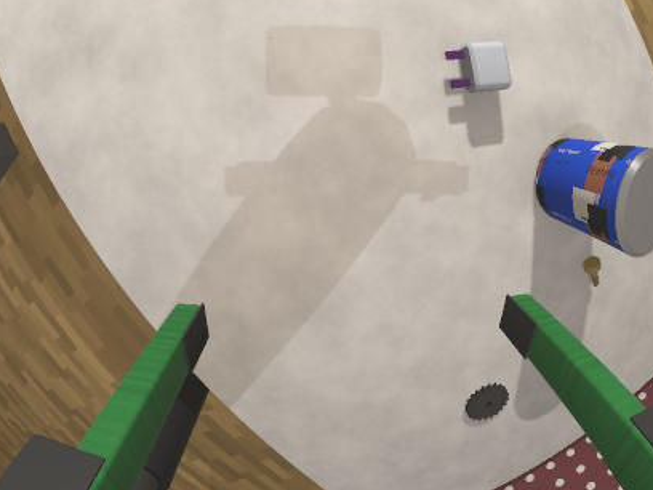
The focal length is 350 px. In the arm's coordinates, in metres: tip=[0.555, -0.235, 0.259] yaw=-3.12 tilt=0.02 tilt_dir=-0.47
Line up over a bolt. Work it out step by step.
Bolt: at (592, 266)
Where the gripper would land: (340, 209)
Gap right in the image: about 0.252 m
Gap up in the image: about -0.055 m
Image right, in the arm's axes = (cos(yaw), sin(yaw)) = (cos(-3.12), sin(-3.12)) = (-1.000, -0.022)
Image up, in the arm's axes = (-sin(yaw), cos(yaw)) = (0.022, -1.000)
Move = gap right * image right + gap up * image up = 0.252 * (-1.000, -0.022) + (-0.055) * (0.022, -1.000) = (-0.253, 0.049) m
New position = tip + move = (0.555, -0.235) + (-0.253, 0.049) = (0.302, -0.186) m
Length of the move = sqrt((-0.253)^2 + 0.049^2) = 0.258 m
Lined up to begin with (within 0.02 m)? 0.258 >= 0.02, so no
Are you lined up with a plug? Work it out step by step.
Plug: at (482, 66)
Where the gripper would land: (340, 209)
Gap right in the image: about 0.105 m
Gap up in the image: about 0.112 m
Image right, in the arm's axes = (cos(yaw), sin(yaw)) = (cos(-3.12), sin(-3.12)) = (-1.000, -0.022)
Image up, in the arm's axes = (-sin(yaw), cos(yaw)) = (0.022, -1.000)
Move = gap right * image right + gap up * image up = 0.105 * (-1.000, -0.022) + 0.112 * (0.022, -1.000) = (-0.103, -0.114) m
New position = tip + move = (0.555, -0.235) + (-0.103, -0.114) = (0.452, -0.349) m
Length of the move = sqrt((-0.103)^2 + (-0.114)^2) = 0.154 m
Lined up (within 0.02 m)? 0.154 >= 0.02, so no
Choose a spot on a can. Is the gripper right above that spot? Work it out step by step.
Can: at (608, 192)
Where the gripper would land: (340, 209)
Gap right in the image: about 0.171 m
Gap up in the image: about 0.031 m
Image right, in the arm's axes = (cos(yaw), sin(yaw)) = (cos(-3.12), sin(-3.12)) = (-1.000, -0.022)
Image up, in the arm's axes = (-sin(yaw), cos(yaw)) = (0.022, -1.000)
Move = gap right * image right + gap up * image up = 0.171 * (-1.000, -0.022) + 0.031 * (0.022, -1.000) = (-0.170, -0.035) m
New position = tip + move = (0.555, -0.235) + (-0.170, -0.035) = (0.385, -0.270) m
Length of the move = sqrt((-0.170)^2 + (-0.035)^2) = 0.174 m
Lined up (within 0.02 m)? 0.174 >= 0.02, so no
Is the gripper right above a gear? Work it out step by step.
Gear: at (487, 402)
Where the gripper would land: (340, 209)
Gap right in the image: about 0.166 m
Gap up in the image: about -0.214 m
Image right, in the arm's axes = (cos(yaw), sin(yaw)) = (cos(-3.12), sin(-3.12)) = (-1.000, -0.022)
Image up, in the arm's axes = (-sin(yaw), cos(yaw)) = (0.022, -1.000)
Move = gap right * image right + gap up * image up = 0.166 * (-1.000, -0.022) + (-0.214) * (0.022, -1.000) = (-0.171, 0.210) m
New position = tip + move = (0.555, -0.235) + (-0.171, 0.210) = (0.384, -0.025) m
Length of the move = sqrt((-0.171)^2 + 0.210^2) = 0.271 m
Lined up (within 0.02 m)? 0.271 >= 0.02, so no
